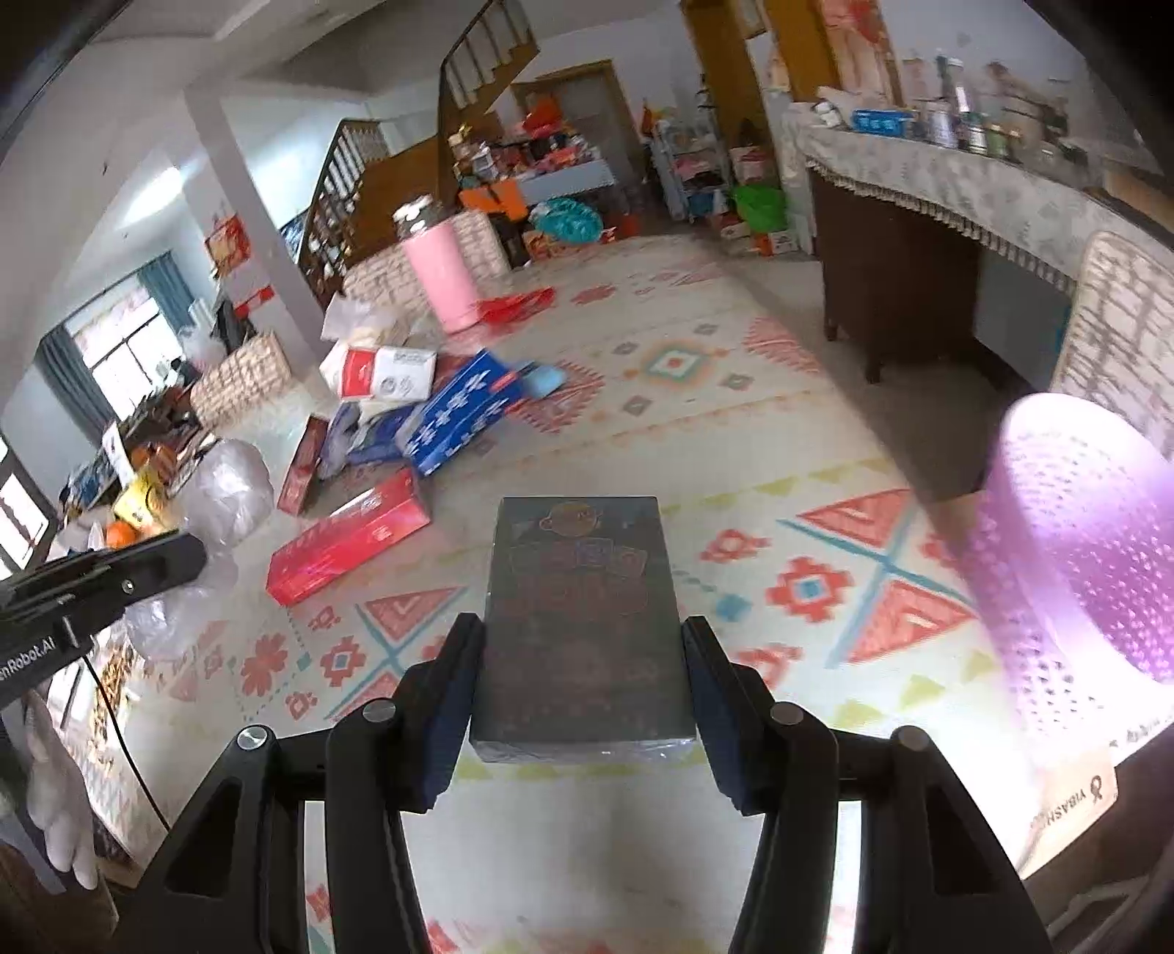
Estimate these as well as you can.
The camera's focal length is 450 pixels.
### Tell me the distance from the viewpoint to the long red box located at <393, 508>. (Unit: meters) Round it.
Approximately 0.27 meters.

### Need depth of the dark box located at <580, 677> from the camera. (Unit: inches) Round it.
Depth: 4 inches.

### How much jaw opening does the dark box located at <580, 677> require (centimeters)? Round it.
5 centimeters

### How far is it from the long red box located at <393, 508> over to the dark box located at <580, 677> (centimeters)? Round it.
approx 21 centimeters

